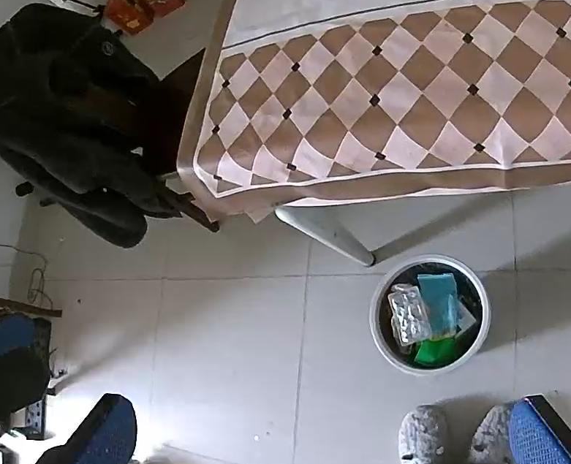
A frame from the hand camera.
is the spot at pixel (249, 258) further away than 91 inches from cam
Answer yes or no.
no

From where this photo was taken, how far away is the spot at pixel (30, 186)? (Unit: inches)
86.2 inches.

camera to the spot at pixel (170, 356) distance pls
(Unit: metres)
Approximately 1.513 metres.

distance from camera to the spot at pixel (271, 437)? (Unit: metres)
Depth: 1.238 metres.

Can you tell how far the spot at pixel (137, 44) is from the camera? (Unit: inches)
Its depth is about 91.1 inches.

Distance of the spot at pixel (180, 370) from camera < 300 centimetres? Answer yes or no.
yes

